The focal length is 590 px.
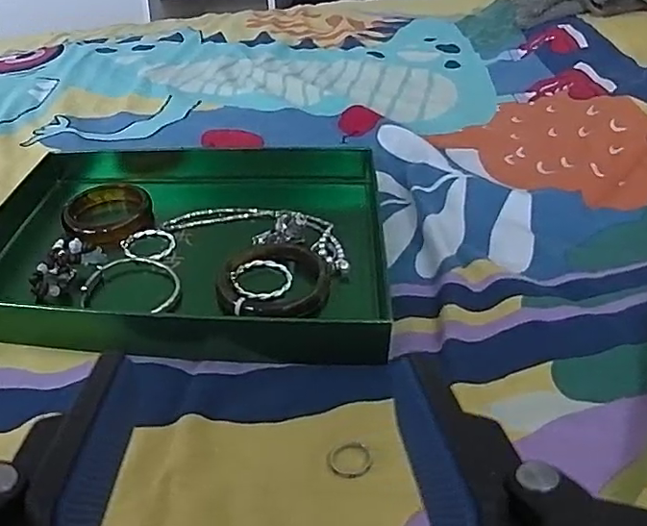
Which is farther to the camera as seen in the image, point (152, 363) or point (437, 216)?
point (437, 216)

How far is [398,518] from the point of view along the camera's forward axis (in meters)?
0.252

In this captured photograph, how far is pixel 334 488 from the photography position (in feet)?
0.883

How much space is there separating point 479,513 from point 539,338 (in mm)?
279

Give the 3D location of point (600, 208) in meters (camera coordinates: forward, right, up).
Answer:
(0.423, 0.217, 0.038)

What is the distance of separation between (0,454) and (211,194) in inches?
11.36

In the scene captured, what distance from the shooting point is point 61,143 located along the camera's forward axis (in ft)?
1.900

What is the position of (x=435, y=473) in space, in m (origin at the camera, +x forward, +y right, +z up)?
(0.090, 0.018, -0.034)

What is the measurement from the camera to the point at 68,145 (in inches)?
22.82

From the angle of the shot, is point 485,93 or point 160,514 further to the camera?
point 485,93

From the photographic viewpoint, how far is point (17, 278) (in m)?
0.400

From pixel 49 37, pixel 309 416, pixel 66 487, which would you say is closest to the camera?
pixel 66 487

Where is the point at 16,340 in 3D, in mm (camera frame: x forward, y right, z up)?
(342, -196, -54)

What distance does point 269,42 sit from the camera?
91.3cm

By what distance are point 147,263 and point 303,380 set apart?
156mm

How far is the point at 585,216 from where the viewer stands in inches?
16.55

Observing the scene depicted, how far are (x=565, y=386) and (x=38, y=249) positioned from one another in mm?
388

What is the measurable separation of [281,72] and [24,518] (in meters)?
0.731

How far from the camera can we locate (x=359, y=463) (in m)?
0.281

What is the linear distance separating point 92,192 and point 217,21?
30.02 inches

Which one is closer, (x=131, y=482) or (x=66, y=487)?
(x=66, y=487)

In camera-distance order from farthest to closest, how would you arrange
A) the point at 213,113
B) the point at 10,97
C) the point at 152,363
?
the point at 10,97
the point at 213,113
the point at 152,363

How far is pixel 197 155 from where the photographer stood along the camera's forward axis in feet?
1.650
